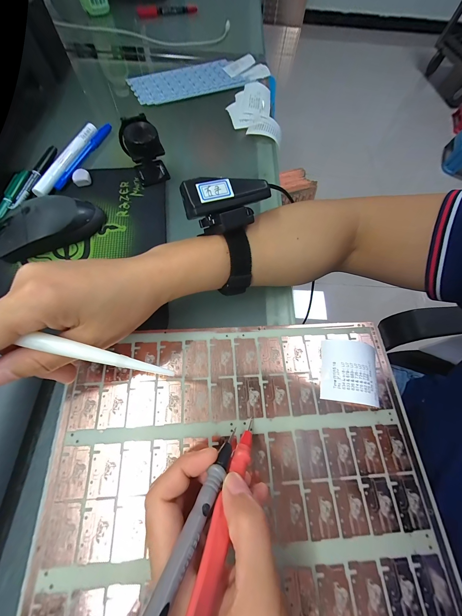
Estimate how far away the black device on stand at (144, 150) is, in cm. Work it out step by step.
Opposite edges: (131, 117), (156, 184)
Real span parallel to the image plane ≈ 9.1 cm
Span in pixels = √((156 - 131)² + (184 - 117)²) = 72 px
Focal length ≈ 220 px
Depth = focal length × real span / span in pixels = 220 × 9.1 / 72 = 27.8 cm
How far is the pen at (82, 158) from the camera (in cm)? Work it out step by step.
Opposite edges: (109, 124), (55, 190)
Real span parallel to the image plane ≈ 12.0 cm
Span in pixels = √((109 - 55)² + (190 - 124)²) = 85 px
Depth = focal length × real span / span in pixels = 220 × 12.0 / 85 = 31.1 cm
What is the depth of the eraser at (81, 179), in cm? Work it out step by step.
Opposite edges: (71, 178), (91, 178)
Real span parallel to the image plane ≈ 2.6 cm
Span in pixels = 91 - 71 = 20 px
Depth = focal length × real span / span in pixels = 220 × 2.6 / 20 = 28.6 cm
